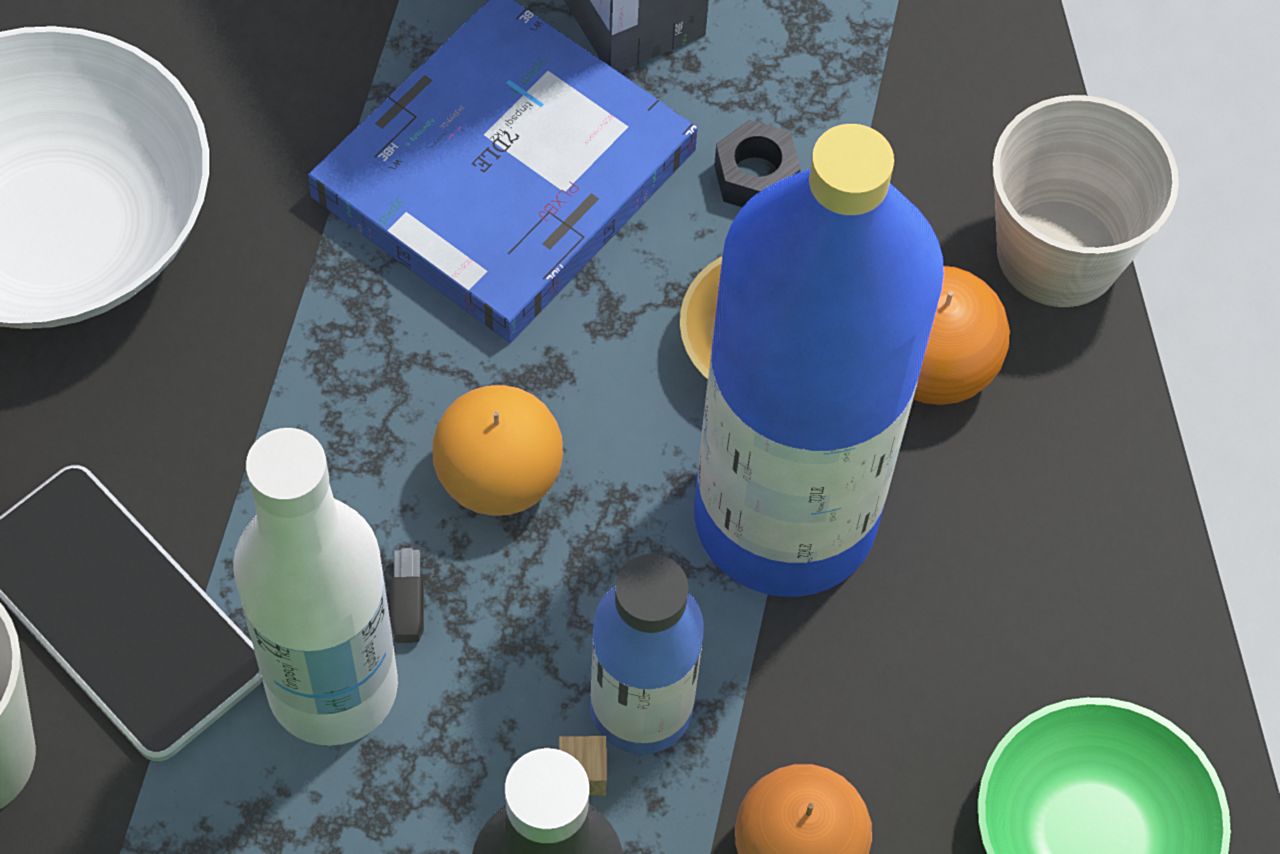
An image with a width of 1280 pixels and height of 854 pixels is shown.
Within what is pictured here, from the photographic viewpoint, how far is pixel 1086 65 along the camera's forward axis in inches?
98.83

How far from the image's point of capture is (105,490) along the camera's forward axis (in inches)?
48.32

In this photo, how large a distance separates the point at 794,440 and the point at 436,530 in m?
0.23

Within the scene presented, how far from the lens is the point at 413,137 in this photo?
130.3 cm

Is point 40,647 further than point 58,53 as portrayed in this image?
No

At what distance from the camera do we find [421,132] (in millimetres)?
1304

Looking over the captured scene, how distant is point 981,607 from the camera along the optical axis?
4.013 ft

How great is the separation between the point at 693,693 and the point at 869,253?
10.14 inches

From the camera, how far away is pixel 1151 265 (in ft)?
7.91

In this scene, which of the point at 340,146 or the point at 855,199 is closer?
the point at 855,199

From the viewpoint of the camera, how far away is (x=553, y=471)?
120.9cm

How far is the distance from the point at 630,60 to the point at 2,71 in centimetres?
31.6

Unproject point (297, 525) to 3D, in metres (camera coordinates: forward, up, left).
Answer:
(1.005, -0.038, 0.132)

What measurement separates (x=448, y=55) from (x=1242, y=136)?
1.34 m

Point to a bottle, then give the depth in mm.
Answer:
(646, 656), 1090 mm

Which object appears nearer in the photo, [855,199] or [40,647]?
[855,199]

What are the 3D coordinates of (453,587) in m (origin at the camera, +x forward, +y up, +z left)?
(1.219, -0.075, 0.087)

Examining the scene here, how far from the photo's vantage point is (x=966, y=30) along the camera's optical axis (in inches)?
53.96
